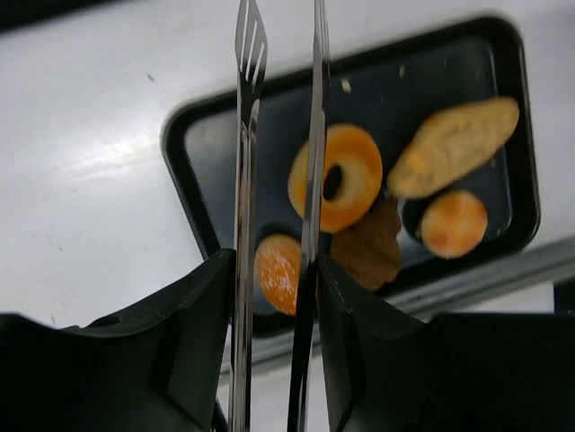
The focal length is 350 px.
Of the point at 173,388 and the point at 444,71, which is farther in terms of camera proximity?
the point at 444,71

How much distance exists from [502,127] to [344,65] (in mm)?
153

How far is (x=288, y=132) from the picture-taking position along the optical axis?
334 mm

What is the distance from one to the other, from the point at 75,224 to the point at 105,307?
0.292 feet

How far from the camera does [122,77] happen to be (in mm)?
306

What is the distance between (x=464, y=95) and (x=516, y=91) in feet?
0.15

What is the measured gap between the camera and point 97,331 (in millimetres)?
63

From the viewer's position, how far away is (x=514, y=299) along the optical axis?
40.9 centimetres

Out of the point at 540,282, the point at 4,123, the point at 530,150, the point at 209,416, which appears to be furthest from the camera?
the point at 540,282

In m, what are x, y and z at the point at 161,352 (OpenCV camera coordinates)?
(-0.025, 0.026, 0.069)

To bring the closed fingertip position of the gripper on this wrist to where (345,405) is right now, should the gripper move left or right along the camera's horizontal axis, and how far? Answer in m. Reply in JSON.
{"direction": "right", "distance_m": 0.018}

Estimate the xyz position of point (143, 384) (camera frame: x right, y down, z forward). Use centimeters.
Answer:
(-2.5, 2.9, 6.1)

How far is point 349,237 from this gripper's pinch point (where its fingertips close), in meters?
0.19

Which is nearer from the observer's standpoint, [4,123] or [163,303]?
[163,303]

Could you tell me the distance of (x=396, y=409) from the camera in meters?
0.05

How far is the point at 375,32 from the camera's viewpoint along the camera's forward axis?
32.3 centimetres

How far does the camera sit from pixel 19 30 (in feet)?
0.94

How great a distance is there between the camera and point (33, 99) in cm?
30.1

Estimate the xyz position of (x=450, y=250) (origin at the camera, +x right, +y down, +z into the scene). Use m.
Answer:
(0.162, 0.031, 0.349)

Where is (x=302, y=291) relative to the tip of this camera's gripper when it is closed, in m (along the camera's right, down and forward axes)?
(0.012, 0.011, -0.011)

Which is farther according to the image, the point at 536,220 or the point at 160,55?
the point at 536,220

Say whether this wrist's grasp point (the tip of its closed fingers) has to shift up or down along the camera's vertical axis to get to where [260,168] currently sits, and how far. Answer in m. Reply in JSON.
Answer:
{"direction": "up", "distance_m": 0.065}

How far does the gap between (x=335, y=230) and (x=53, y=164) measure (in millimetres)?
265

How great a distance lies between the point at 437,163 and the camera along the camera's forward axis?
0.32m

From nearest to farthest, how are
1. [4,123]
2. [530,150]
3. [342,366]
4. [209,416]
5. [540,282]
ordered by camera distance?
[342,366] < [209,416] < [4,123] < [530,150] < [540,282]

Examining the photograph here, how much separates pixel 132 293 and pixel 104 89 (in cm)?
19.5

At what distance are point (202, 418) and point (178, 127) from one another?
0.26 metres
